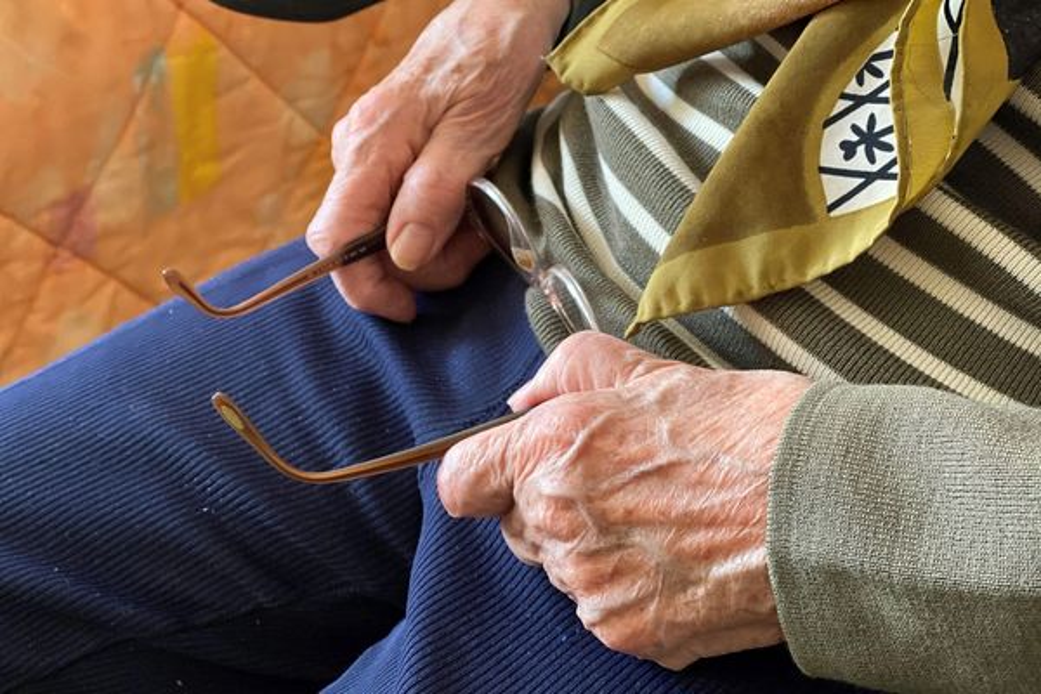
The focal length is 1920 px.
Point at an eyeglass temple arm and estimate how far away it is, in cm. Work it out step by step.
Position in the image: (354, 469)
Endpoints: (222, 417), (524, 413)
Apparent size = sqrt((524 - 222)^2 + (417 - 413)^2) = 302 px
Real size ≈ 9.2 cm
Distance from the camera = focal length * real size / apparent size = 1920 * 9.2 / 302 = 58.5 cm
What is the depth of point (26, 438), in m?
0.676
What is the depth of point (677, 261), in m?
0.595
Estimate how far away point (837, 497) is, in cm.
53.7
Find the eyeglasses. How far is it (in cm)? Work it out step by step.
Position in the image: (500, 242)
Endpoints: (216, 408), (542, 259)
Apparent size = sqrt((542 - 216)^2 + (408 - 259)^2) = 358 px
Real size ≈ 12.5 cm
Distance from the camera = focal length * real size / apparent size = 1920 * 12.5 / 358 = 67.0 cm
